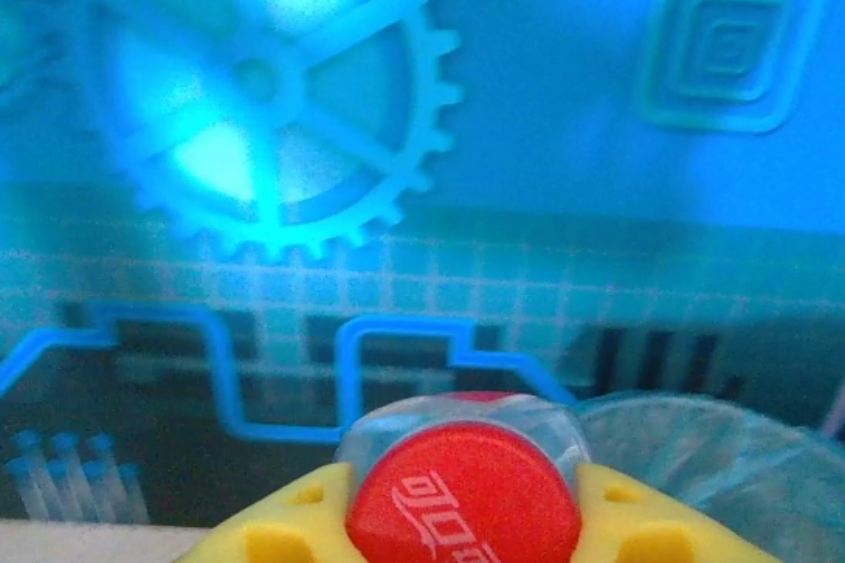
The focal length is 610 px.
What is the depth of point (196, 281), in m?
0.512
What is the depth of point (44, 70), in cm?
42.3
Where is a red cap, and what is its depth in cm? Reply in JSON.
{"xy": [465, 518], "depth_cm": 7.5}
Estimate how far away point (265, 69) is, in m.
0.424
